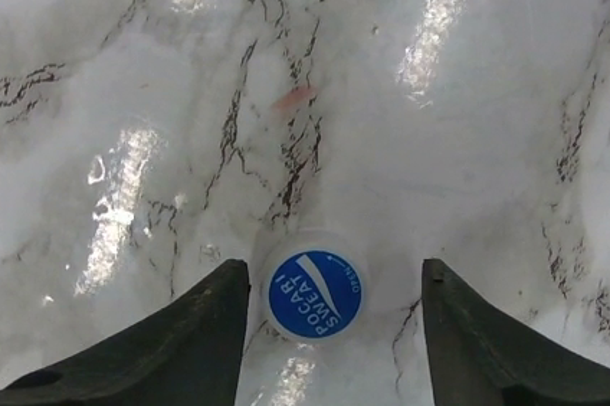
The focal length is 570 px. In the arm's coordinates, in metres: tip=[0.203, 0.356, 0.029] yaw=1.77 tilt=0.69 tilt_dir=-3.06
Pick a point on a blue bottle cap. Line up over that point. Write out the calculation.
Blue bottle cap: pixel (314, 295)
Spot straight below the gripper: (333, 273)
Gap right in the image ≈ -0.005 m
Gap up in the image ≈ -0.006 m
Image right, in the arm's axes = (cos(yaw), sin(yaw)) = (cos(1.77), sin(1.77)) = (-0.198, 0.980)
Image up, in the arm's axes = (-sin(yaw), cos(yaw)) = (-0.980, -0.198)
Move = gap right * image right + gap up * image up = -0.005 * (-0.198, 0.980) + (-0.006) * (-0.980, -0.198) = (0.007, -0.004) m
Target = tip + move = (0.203, 0.356) + (0.007, -0.004) = (0.210, 0.352) m
Length of the move = sqrt(0.007^2 + (-0.004)^2) = 0.008 m
Lined up before moving (within 0.02 m)? 0.008 < 0.02, so yes
